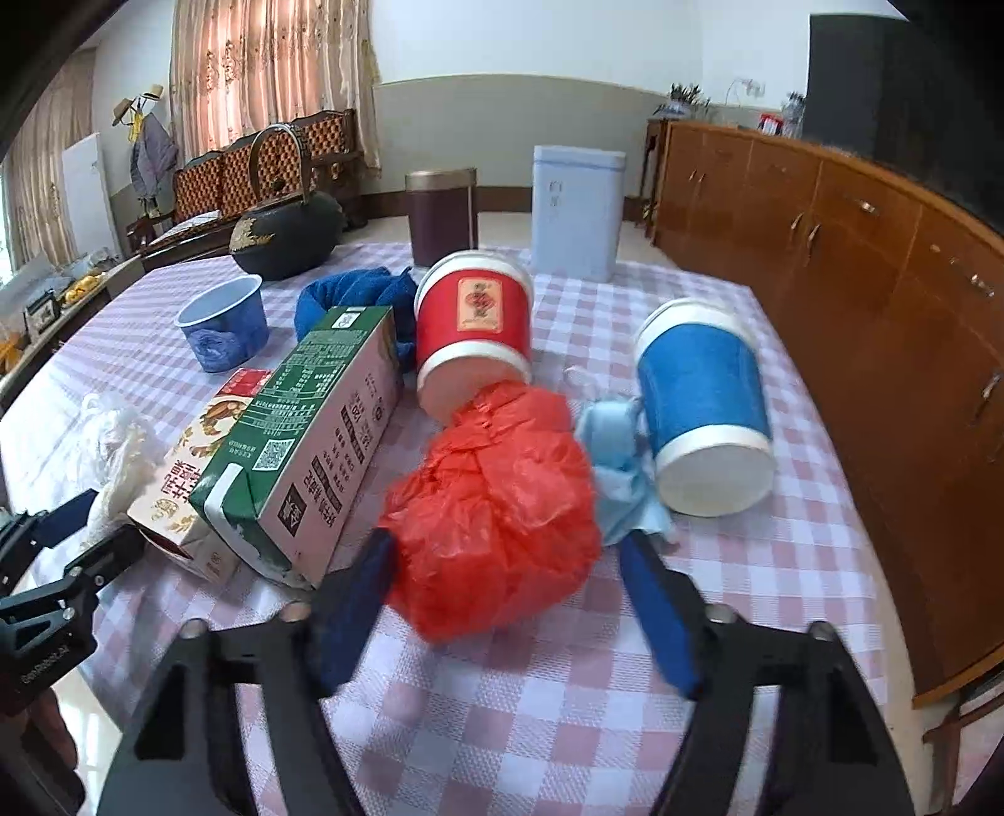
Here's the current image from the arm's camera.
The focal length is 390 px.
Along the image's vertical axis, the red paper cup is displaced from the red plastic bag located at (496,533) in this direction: up.
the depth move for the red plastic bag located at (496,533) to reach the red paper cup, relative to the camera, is farther
